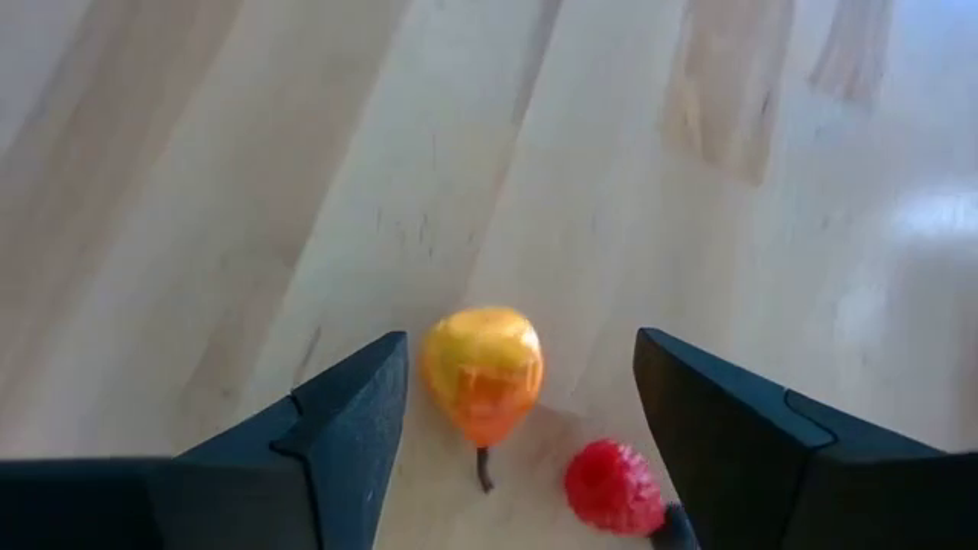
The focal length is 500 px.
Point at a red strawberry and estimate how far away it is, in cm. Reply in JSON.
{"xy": [615, 488], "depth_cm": 12.8}
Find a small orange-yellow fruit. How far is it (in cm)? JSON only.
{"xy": [482, 375], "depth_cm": 11.9}
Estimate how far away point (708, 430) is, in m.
0.079
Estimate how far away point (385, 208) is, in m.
0.146
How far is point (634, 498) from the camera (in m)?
0.128
